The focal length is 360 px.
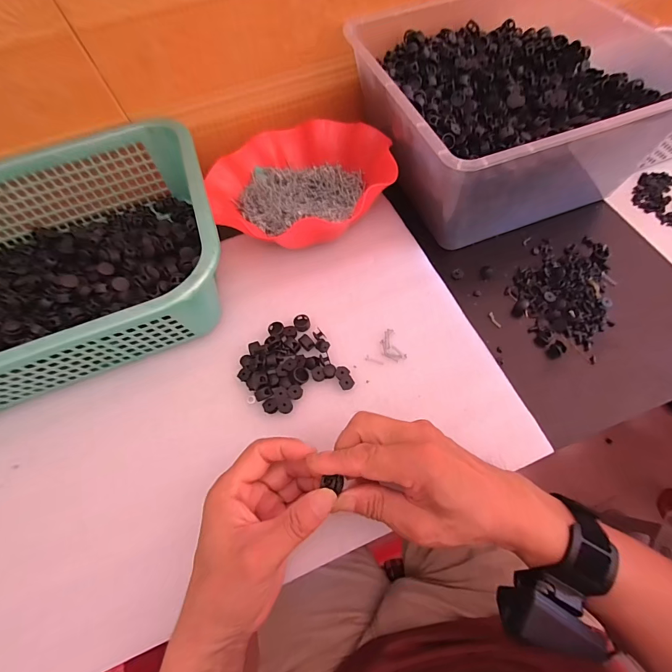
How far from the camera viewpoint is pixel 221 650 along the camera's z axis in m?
0.24

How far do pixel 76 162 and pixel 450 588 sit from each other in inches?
26.44

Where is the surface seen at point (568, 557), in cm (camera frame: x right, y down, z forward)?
(16.0, 15.1, 23.8)

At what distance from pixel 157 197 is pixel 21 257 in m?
0.18

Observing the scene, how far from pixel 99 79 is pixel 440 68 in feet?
1.29

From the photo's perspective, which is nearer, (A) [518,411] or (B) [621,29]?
(A) [518,411]

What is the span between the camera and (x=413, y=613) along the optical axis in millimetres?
393

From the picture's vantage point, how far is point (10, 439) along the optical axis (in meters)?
0.38

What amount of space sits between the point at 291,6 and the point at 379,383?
1.446 ft

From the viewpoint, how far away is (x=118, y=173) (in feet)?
1.56

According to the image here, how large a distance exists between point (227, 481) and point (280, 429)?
0.08 m

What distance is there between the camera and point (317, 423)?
1.115ft

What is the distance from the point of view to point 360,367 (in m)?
0.36

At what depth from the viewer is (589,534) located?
244 mm

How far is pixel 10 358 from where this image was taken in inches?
12.27

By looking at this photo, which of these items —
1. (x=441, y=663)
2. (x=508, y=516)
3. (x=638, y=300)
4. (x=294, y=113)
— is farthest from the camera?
(x=294, y=113)

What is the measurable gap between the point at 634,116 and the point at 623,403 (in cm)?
26.7

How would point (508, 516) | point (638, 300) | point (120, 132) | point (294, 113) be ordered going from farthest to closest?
1. point (294, 113)
2. point (120, 132)
3. point (638, 300)
4. point (508, 516)

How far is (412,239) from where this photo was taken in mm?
423

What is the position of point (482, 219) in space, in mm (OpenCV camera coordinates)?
(166, -130, 389)

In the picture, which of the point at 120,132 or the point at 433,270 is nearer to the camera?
the point at 433,270

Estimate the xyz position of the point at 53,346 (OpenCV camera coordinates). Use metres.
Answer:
(-0.235, 0.008, 0.319)

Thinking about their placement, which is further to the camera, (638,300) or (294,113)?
(294,113)
